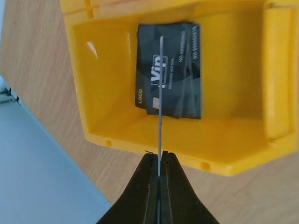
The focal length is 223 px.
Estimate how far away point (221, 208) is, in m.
0.244
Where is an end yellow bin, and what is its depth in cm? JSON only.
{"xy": [280, 75], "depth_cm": 14.9}
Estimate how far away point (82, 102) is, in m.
0.203
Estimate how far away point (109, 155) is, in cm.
32.3
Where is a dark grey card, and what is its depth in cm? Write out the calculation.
Location: (177, 73)
Edge pixels: (168, 24), (168, 116)
Apparent span = 116 - 24 = 92 px
Real span ≈ 8.7 cm
Distance = focal length * real span / apparent span = 223 * 8.7 / 92 = 21.1 cm
